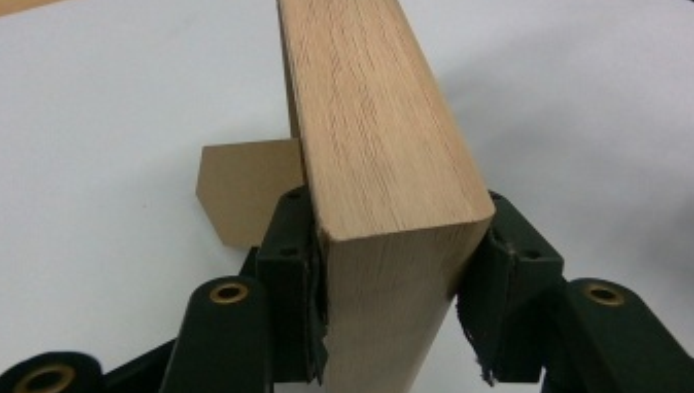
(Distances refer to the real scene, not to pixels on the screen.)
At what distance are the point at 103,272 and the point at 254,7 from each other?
0.739 feet

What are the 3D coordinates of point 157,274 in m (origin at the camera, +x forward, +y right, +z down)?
(0.189, -0.081, 0.033)

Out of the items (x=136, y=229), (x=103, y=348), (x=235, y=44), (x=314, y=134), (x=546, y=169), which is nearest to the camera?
(x=314, y=134)

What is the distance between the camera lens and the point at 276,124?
254 millimetres

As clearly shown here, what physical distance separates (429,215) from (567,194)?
20.5 centimetres

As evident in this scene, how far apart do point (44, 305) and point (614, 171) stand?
0.289 m

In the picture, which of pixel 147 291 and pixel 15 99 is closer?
pixel 147 291

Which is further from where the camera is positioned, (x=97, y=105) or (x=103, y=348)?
(x=97, y=105)

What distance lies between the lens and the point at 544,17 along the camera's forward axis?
35.6 cm

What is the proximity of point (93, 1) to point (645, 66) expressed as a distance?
0.399 meters

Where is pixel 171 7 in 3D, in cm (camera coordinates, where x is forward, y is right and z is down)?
(32.2, -12.5, -13.6)

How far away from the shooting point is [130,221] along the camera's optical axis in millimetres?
205

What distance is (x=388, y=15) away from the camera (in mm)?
88

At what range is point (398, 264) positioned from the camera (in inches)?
2.61

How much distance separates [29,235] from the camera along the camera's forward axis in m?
0.196

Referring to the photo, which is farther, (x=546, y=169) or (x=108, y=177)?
(x=546, y=169)

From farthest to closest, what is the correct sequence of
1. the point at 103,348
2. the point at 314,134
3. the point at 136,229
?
the point at 136,229 > the point at 103,348 > the point at 314,134

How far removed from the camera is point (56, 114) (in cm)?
24.5

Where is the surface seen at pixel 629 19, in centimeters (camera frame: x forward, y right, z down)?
(36.6, 23.0, -14.5)

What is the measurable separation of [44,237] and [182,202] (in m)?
0.060

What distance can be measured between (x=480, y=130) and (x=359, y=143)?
21.1 centimetres

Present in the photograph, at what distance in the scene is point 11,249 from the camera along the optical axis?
19.1 centimetres

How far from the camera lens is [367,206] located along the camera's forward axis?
0.206ft
